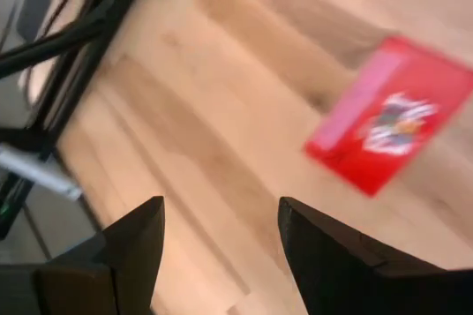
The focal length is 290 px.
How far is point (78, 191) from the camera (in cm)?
46.0
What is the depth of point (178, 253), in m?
0.357
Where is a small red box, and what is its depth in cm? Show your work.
Location: (414, 86)
Edge pixels: (353, 84), (427, 140)
Span in pixels = √((427 − 353)² + (140 − 84)²) = 93 px
Actual span ≈ 4.2 cm
Distance = focal length × actual span / span in pixels = 290 × 4.2 / 93 = 13.1 cm
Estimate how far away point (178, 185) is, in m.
0.354
